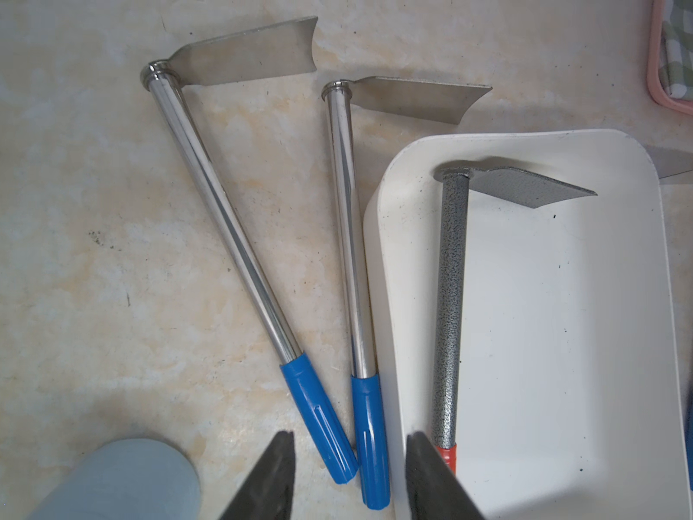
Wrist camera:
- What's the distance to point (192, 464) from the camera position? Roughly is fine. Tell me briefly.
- I'd say 24 cm.
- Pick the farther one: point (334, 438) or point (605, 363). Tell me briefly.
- That would be point (605, 363).
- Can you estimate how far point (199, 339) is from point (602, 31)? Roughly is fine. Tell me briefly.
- The distance is about 53 cm.
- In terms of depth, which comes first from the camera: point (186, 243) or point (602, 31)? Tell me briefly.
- It's point (186, 243).
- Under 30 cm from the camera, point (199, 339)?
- yes
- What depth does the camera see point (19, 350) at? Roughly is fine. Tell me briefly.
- It's roughly 21 cm from the lens.
